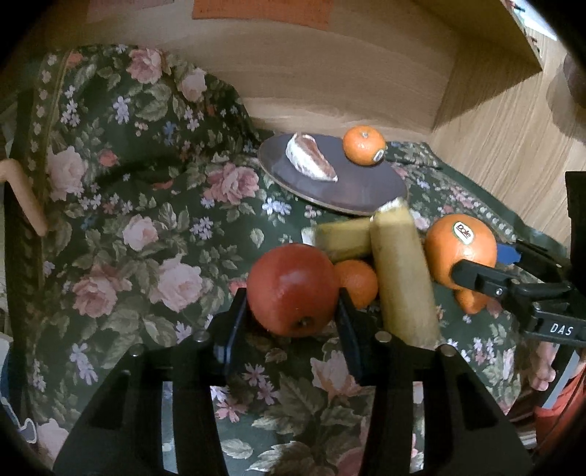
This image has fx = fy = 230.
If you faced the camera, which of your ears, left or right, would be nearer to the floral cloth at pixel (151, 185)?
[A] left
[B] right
[B]
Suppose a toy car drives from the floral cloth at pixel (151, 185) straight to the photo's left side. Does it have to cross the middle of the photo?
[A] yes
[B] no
[B]
